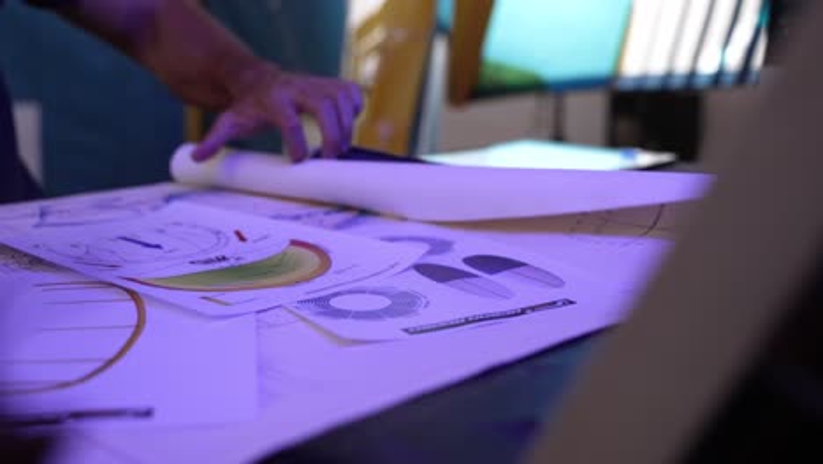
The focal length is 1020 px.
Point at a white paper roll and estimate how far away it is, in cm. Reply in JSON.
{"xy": [440, 187], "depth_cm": 107.0}
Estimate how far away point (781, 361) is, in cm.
48.4
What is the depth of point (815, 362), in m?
0.486
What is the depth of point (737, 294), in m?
0.490
